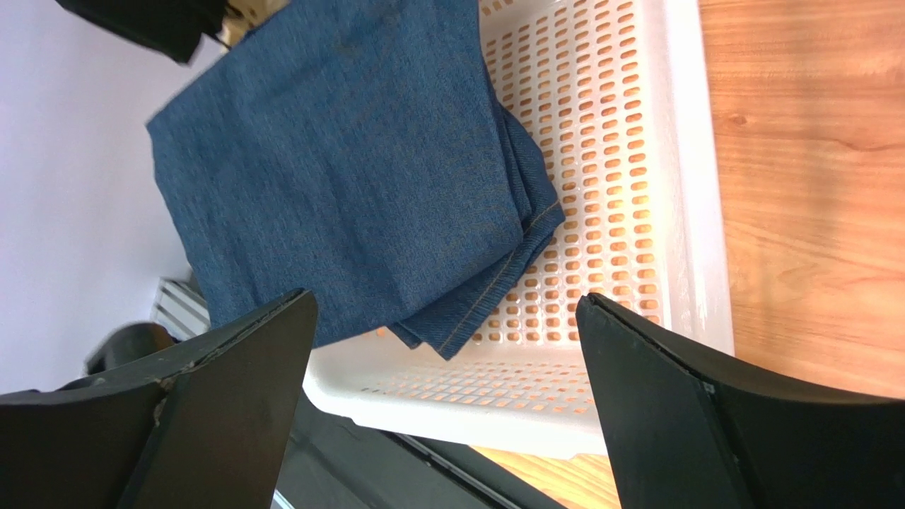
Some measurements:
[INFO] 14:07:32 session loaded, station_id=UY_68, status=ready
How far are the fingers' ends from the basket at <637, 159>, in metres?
0.207
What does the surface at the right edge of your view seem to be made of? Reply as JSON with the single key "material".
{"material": "wood"}
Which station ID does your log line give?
UY_68
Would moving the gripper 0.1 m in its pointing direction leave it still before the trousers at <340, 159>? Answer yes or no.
yes
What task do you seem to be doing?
I seem to be putting folded denim into a basket or taking it out.
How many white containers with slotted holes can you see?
There is one white container with slotted holes.
